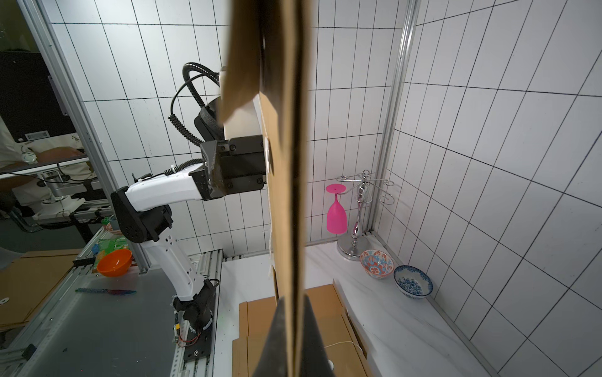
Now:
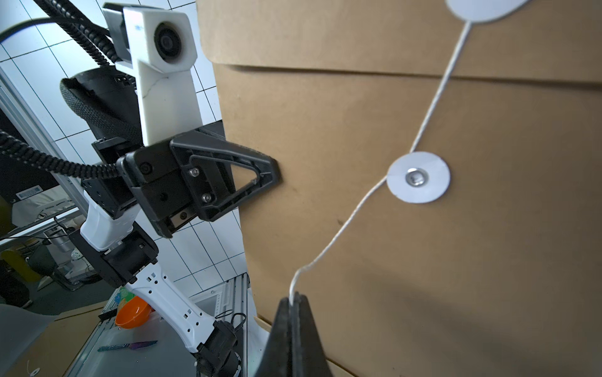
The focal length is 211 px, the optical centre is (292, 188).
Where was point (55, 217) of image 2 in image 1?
[59, 163]
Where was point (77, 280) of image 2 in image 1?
[41, 223]
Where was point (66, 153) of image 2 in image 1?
[91, 114]
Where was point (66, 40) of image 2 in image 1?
[119, 23]
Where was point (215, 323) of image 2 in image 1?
[205, 282]
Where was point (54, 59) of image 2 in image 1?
[104, 36]
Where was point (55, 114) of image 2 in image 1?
[91, 79]
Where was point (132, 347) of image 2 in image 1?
[110, 293]
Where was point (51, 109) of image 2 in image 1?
[89, 75]
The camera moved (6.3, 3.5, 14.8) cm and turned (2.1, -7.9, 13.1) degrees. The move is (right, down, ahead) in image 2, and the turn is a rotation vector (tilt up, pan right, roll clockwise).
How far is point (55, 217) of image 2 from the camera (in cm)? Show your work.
Same point in image 1: (59, 163)
Lens distortion: small
Corrected for the turn = (59, 163) rotated by (-2.1, 7.9, -13.1) degrees = (116, 217)
Shift in x = 116 - 55 = 61 px
Pixels from centre = 116 - 292 = -176 px
Depth = (focal length · move right - pixels from centre · move ahead) / shift = (211 · 6.3 - (-176) · 14.8) / 61 = (1329.3 - (-2604.8)) / 61 = 3934.1 / 61 = 64.5 cm
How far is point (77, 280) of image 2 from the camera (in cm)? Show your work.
Same point in image 1: (41, 223)
Lens distortion: small, but non-square pixels can throw off triangulation
Depth by eye ≈ 111.8 cm
